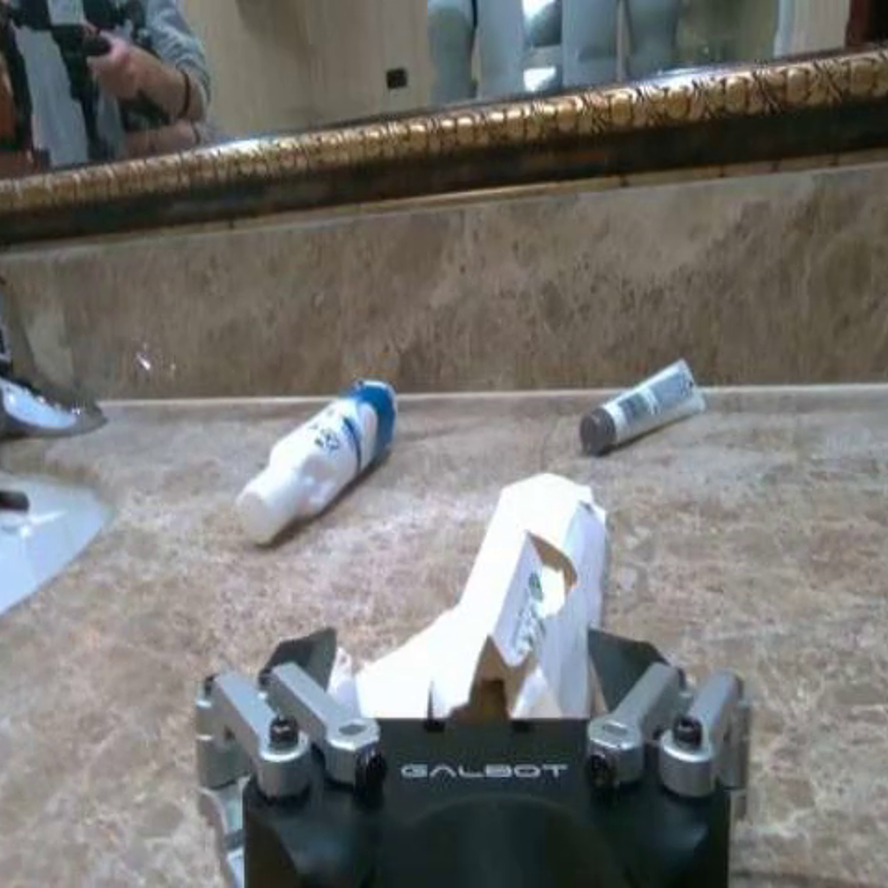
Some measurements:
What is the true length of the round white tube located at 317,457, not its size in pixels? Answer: Around 135 millimetres, longest side.
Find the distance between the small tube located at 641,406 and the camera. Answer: About 412 millimetres.
